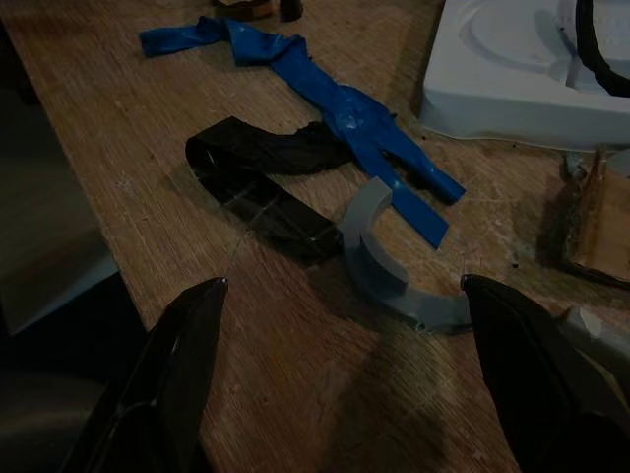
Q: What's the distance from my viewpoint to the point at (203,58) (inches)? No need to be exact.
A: 9 inches
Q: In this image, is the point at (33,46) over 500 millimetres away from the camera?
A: no
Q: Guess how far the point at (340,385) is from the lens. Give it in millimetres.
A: 119 millimetres
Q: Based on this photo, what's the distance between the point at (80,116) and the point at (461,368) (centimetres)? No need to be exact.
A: 21 centimetres
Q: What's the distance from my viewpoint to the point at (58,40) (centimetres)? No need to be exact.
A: 26 centimetres
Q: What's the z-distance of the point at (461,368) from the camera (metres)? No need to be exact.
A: 0.12 metres
